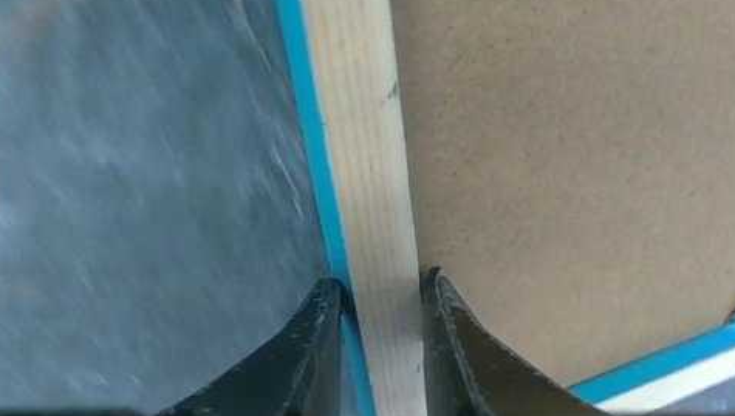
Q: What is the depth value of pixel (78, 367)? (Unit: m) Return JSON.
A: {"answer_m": 0.148}
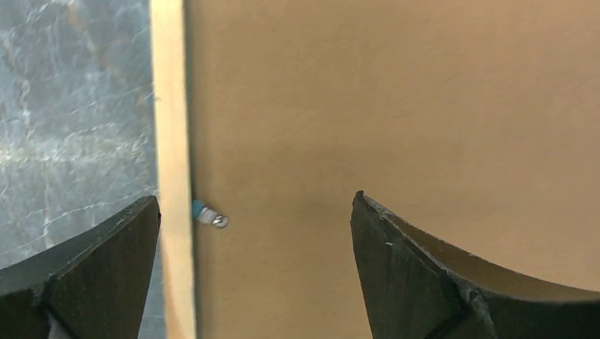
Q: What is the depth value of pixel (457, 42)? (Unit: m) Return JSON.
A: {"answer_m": 0.220}
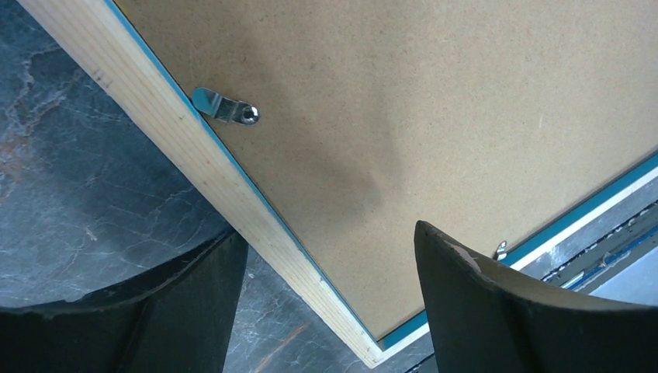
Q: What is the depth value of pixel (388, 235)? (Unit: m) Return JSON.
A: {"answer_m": 0.178}
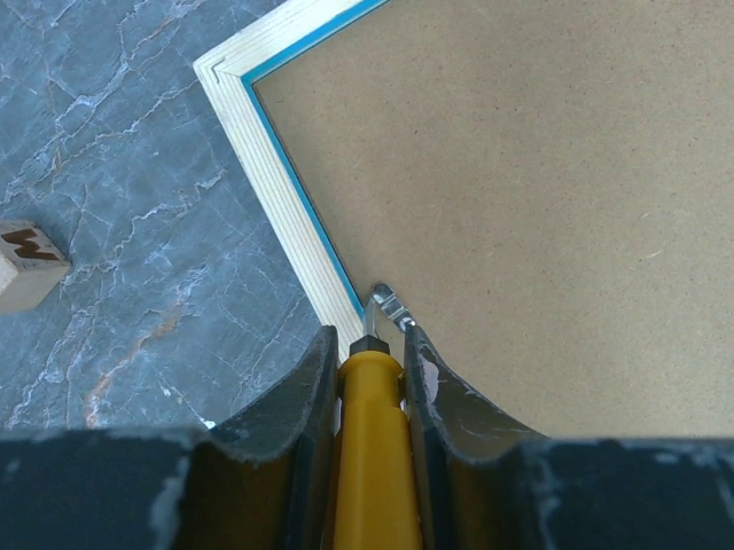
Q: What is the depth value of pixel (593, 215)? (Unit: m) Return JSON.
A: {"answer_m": 0.179}
